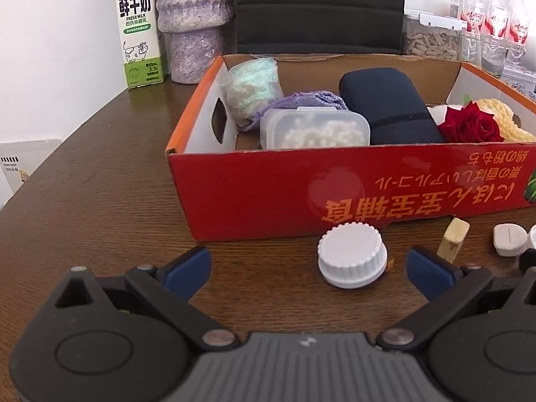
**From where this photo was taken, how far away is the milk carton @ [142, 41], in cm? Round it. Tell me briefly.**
The milk carton @ [142, 41] is at a depth of 45 centimeters.

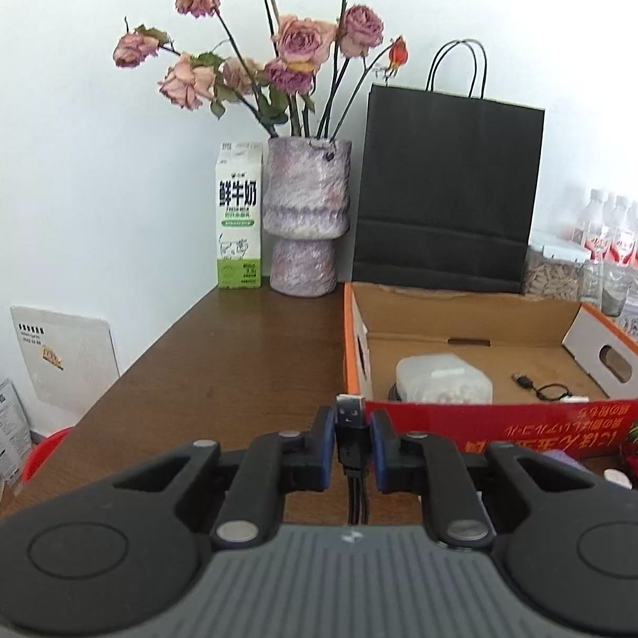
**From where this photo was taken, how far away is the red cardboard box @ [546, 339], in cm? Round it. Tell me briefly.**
The red cardboard box @ [546, 339] is at a depth of 51 centimeters.

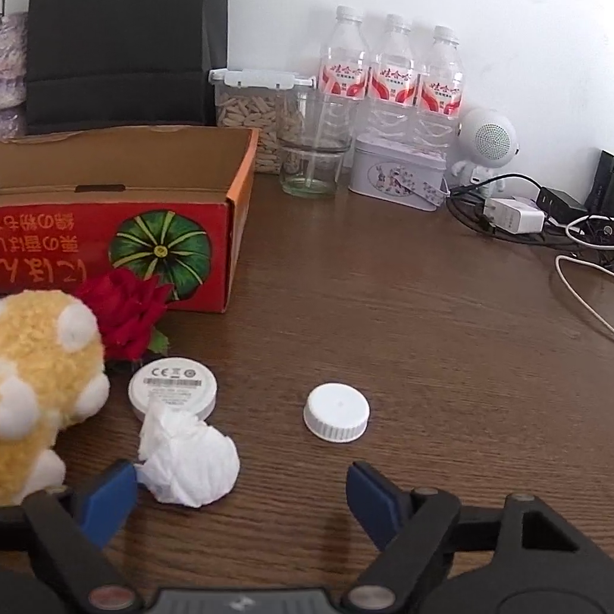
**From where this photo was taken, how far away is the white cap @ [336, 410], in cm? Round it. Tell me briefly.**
The white cap @ [336, 410] is at a depth of 20 centimeters.

